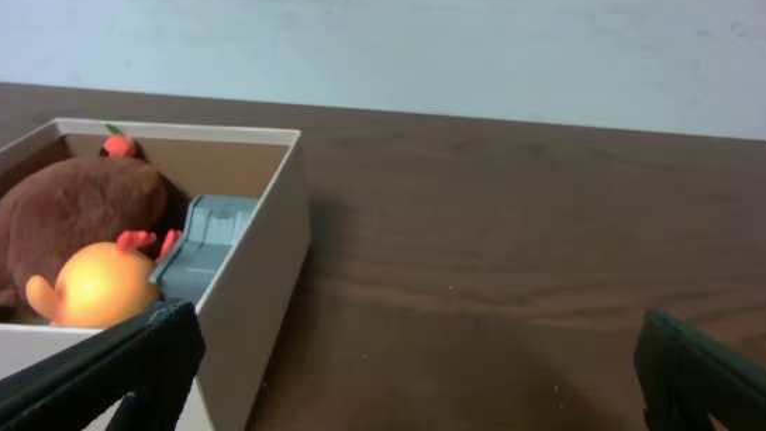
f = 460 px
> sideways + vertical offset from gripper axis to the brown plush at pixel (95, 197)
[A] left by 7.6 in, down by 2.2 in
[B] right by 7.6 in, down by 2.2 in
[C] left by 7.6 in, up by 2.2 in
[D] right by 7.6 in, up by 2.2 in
A
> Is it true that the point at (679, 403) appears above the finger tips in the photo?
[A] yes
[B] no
B
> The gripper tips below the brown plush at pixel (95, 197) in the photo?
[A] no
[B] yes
B
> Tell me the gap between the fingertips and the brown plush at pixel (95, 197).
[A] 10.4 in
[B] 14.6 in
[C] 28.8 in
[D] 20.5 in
A
